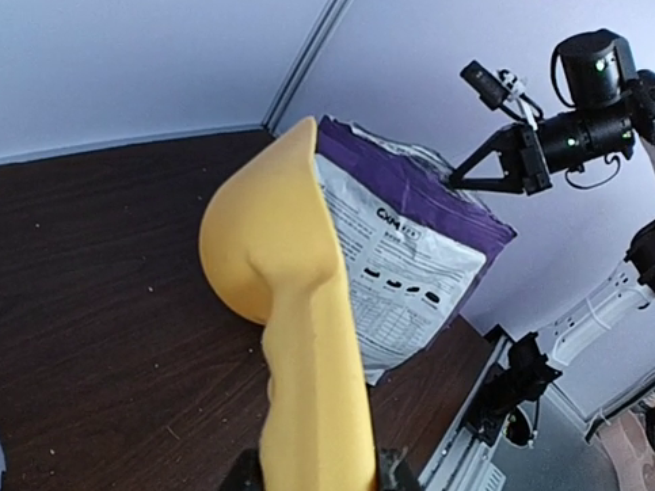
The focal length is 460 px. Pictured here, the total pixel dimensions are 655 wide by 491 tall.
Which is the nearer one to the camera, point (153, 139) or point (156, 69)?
point (156, 69)

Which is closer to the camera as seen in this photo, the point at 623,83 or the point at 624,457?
the point at 623,83

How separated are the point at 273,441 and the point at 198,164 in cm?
77.4

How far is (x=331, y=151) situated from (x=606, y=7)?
0.615 meters

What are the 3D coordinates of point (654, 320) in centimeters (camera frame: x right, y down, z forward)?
(62.9, 14.8, 71.8)

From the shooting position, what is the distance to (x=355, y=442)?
82 millimetres

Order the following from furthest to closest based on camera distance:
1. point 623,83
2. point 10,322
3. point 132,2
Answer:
point 132,2 > point 10,322 > point 623,83

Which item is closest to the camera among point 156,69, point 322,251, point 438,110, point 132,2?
point 322,251

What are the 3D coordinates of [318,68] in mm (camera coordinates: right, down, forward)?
(-20, -405, 994)

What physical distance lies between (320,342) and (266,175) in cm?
6.4

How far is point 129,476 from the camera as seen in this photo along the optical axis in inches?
14.86

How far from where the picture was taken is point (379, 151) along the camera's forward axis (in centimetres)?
45.4

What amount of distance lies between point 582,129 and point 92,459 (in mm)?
581

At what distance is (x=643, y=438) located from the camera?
2.656 feet

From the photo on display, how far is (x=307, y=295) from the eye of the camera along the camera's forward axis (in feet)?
0.370

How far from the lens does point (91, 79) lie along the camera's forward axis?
2.007 feet

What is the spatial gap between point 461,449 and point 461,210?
390mm

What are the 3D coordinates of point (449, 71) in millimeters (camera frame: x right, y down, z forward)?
(243, -343, 837)

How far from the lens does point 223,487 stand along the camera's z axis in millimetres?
74

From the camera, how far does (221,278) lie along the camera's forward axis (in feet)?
0.457

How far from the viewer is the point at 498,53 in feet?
2.539

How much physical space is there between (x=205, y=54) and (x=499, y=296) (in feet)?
2.462

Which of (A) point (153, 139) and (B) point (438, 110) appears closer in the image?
(A) point (153, 139)
